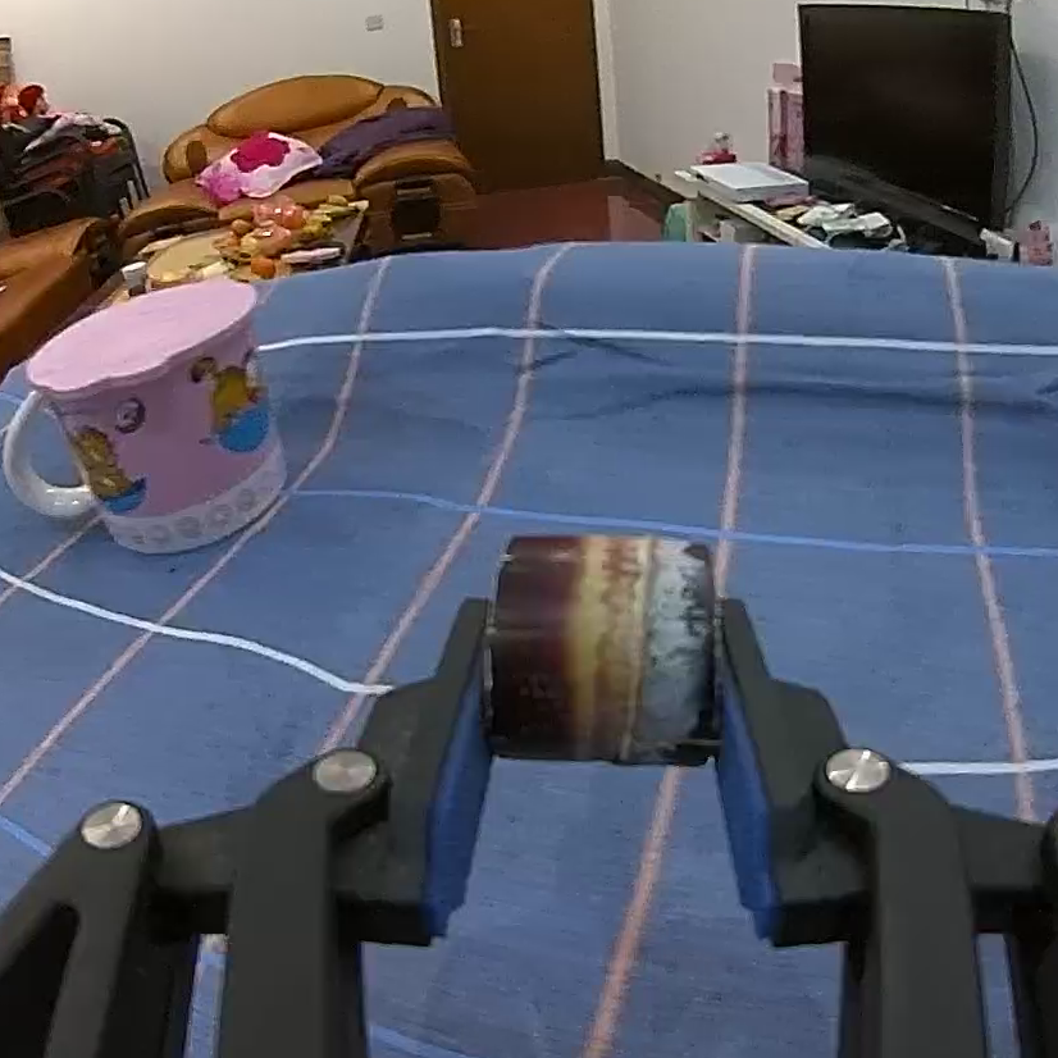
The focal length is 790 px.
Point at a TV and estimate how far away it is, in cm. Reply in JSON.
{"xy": [906, 109], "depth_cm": 155.6}
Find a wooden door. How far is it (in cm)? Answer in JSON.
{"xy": [511, 7], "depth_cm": 380.1}
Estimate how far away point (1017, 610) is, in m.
0.220
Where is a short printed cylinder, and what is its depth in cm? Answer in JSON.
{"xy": [605, 666], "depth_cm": 9.7}
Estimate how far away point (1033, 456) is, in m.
0.270
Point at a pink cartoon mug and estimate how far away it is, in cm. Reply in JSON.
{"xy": [163, 436], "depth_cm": 25.6}
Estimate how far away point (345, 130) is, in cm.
329.8
